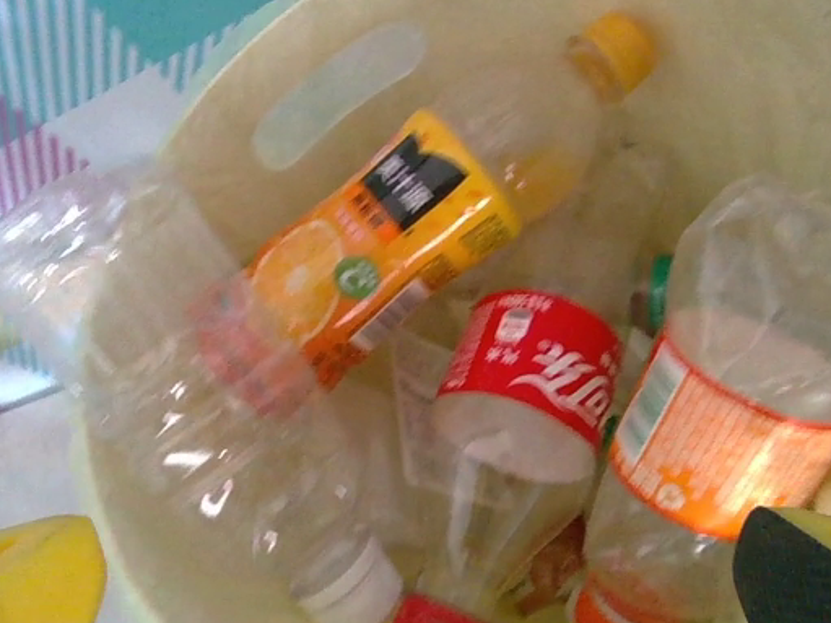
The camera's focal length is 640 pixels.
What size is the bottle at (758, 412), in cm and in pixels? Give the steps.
Physical size ≈ 11.7 cm
Endpoints: (689, 621), (828, 204)
Apparent size = √((828 − 689)² + (621 − 204)²) = 440 px
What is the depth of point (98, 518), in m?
0.182
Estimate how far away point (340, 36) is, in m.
0.250
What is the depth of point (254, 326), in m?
0.197
